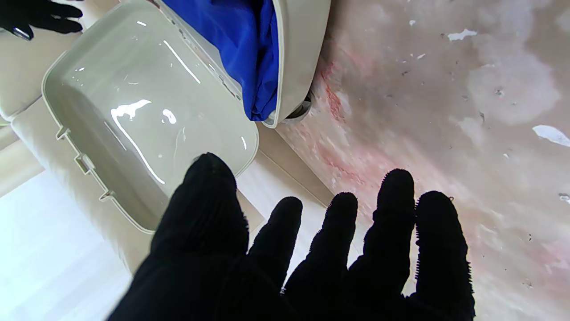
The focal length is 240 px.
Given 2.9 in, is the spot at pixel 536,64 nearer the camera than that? No.
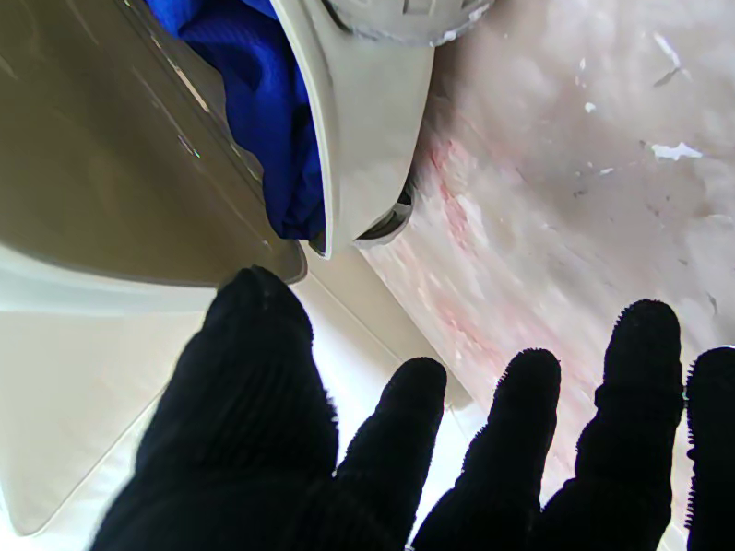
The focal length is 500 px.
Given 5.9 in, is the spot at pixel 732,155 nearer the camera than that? Yes.
